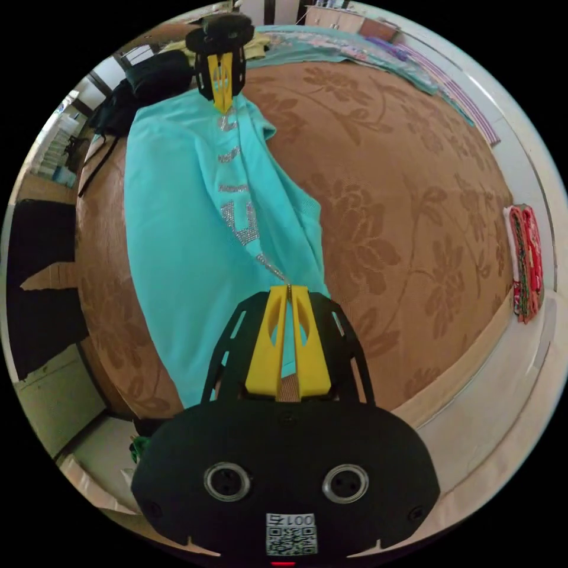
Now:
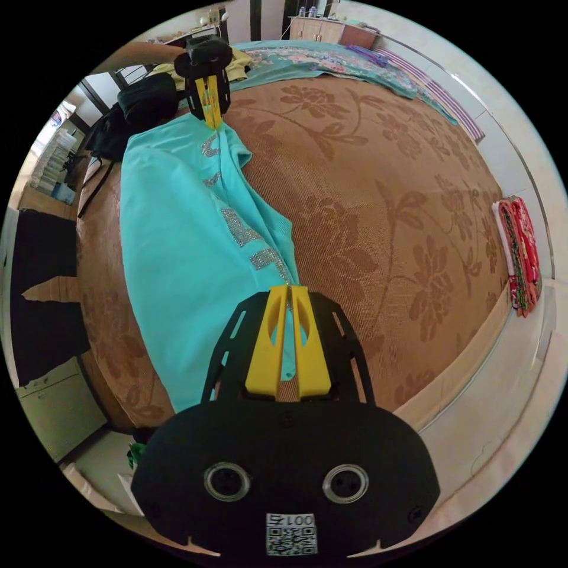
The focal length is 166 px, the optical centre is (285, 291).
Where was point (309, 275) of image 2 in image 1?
[333, 263]
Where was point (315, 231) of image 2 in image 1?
[341, 217]
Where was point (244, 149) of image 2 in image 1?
[268, 124]
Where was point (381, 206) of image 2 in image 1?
[406, 198]
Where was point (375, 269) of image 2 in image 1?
[397, 262]
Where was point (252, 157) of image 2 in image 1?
[276, 133]
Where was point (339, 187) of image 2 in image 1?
[366, 174]
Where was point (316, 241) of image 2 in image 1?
[342, 228]
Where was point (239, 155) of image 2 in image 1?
[264, 129]
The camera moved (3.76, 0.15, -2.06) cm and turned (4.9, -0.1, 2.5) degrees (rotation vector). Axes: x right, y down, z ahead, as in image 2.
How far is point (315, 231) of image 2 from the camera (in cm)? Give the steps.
Match in image 1: (341, 217)
Lens distortion: too large to triangulate
Depth: about 29.5 cm
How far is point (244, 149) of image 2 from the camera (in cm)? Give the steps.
Match in image 1: (268, 124)
Lens distortion: too large to triangulate
Depth: about 25.7 cm
